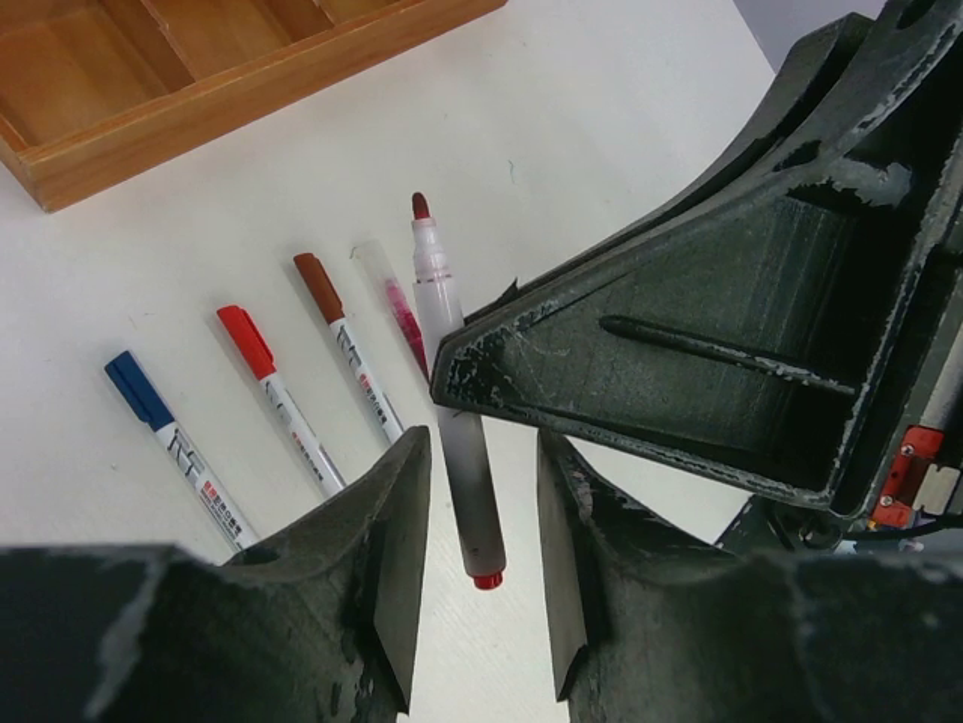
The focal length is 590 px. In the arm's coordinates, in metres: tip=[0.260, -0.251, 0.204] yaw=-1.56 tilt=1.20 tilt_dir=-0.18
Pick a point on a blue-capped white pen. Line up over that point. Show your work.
Blue-capped white pen: pixel (125, 372)
Where the gripper would land: (481, 436)
Gap right in the picture ≈ -0.101 m
Gap up in the picture ≈ 0.048 m
Picture right, in the arm's axes = (cos(yaw), sin(yaw)) = (cos(-1.56), sin(-1.56)) = (0.011, -1.000)
Picture up, in the arm's axes = (-sin(yaw), cos(yaw)) = (1.000, 0.011)
Move = gap right × picture right + gap up × picture up = -0.101 × (0.011, -1.000) + 0.048 × (1.000, 0.011) = (0.047, 0.102) m
New position = tip + move = (0.260, -0.251) + (0.047, 0.102) = (0.307, -0.149) m
Length of the move = √(0.047² + 0.102²) = 0.112 m
Already lined up (within 0.02 m)? 0.112 ≥ 0.02, so no
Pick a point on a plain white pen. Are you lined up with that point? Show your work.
Plain white pen: pixel (437, 292)
Where the gripper would land: (481, 436)
Gap right in the picture ≈ -0.025 m
Gap up in the picture ≈ 0.023 m
Picture right, in the arm's axes = (cos(yaw), sin(yaw)) = (cos(-1.56), sin(-1.56)) = (0.011, -1.000)
Picture up, in the arm's axes = (-sin(yaw), cos(yaw)) = (1.000, 0.011)
Move = gap right × picture right + gap up × picture up = -0.025 × (0.011, -1.000) + 0.023 × (1.000, 0.011) = (0.023, 0.025) m
New position = tip + move = (0.260, -0.251) + (0.023, 0.025) = (0.283, -0.226) m
Length of the move = √(0.023² + 0.025²) = 0.034 m
Lined up (within 0.02 m)? 0.034 ≥ 0.02, so no
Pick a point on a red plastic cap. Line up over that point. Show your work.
Red plastic cap: pixel (235, 320)
Where the gripper would land: (481, 436)
Gap right in the picture ≈ -0.057 m
Gap up in the picture ≈ 0.081 m
Picture right, in the arm's axes = (cos(yaw), sin(yaw)) = (cos(-1.56), sin(-1.56)) = (0.011, -1.000)
Picture up, in the arm's axes = (-sin(yaw), cos(yaw)) = (1.000, 0.011)
Move = gap right × picture right + gap up × picture up = -0.057 × (0.011, -1.000) + 0.081 × (1.000, 0.011) = (0.080, 0.058) m
New position = tip + move = (0.260, -0.251) + (0.080, 0.058) = (0.340, -0.193) m
Length of the move = √(0.080² + 0.058²) = 0.099 m
Already lined up (within 0.02 m)? 0.099 ≥ 0.02, so no
